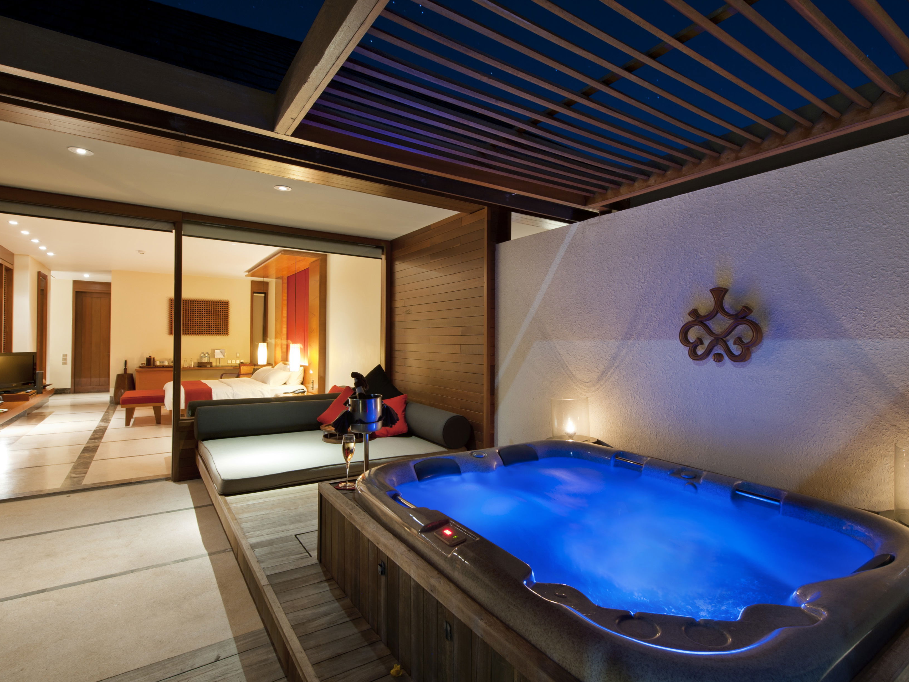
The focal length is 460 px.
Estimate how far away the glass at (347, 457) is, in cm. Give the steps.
Edges: (346, 433), (345, 490)
Actual span ≈ 27.6 cm
Span in pixels = sqrt((346 - 345)^2 + (490 - 433)^2) = 57 px
Distance = focal length * actual span / span in pixels = 460 * 27.6 / 57 = 222.7 cm
